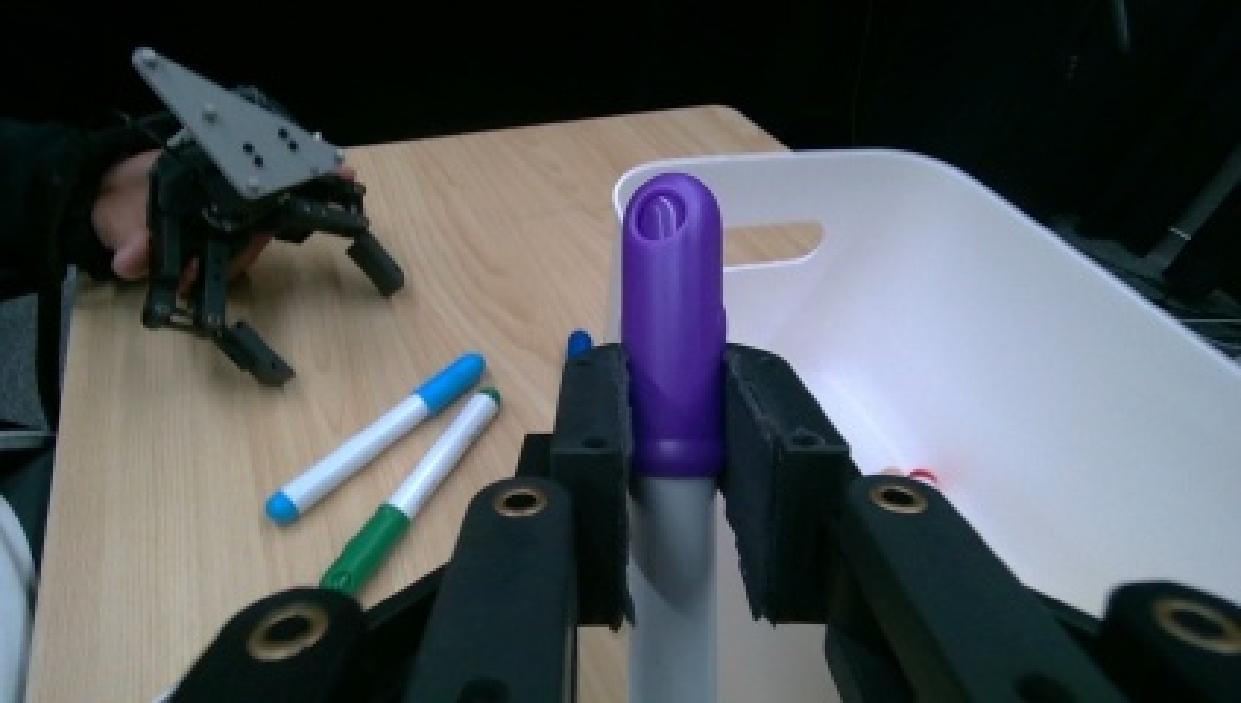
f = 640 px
the purple-capped marker located at (x=674, y=326) width, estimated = 0.016 meters
the purple-capped marker located at (x=674, y=326) real-world length = 0.049 meters
the purple-capped marker located at (x=674, y=326) or the blue-capped marker located at (x=294, y=499) farther away = the blue-capped marker
